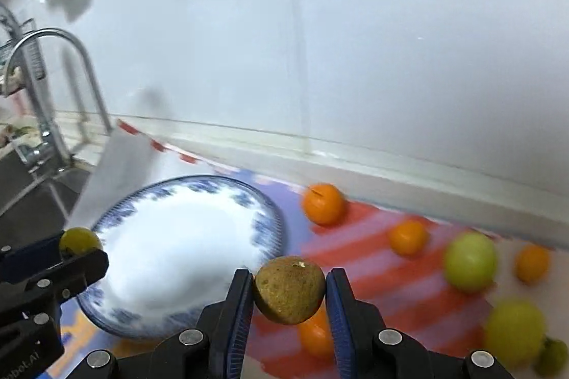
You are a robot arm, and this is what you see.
Camera depth of the orange located at [323, 204] relative to the brownish-yellow fruit located at [289, 290]: farther.
the larger yellow-green fruit located at [514, 325] is the destination; in depth from the camera, the orange located at [323, 204] goes closer
depth from camera, the green fruit located at [470, 261] vs the brownish-yellow fruit located at [289, 290]: farther
Since the larger yellow-green fruit located at [514, 325] won't move, the brownish-yellow fruit located at [289, 290] must go to the right in the image to meet it.
The side of the image the orange located at [323, 204] must move toward to reach the green fruit located at [470, 261] is the right.
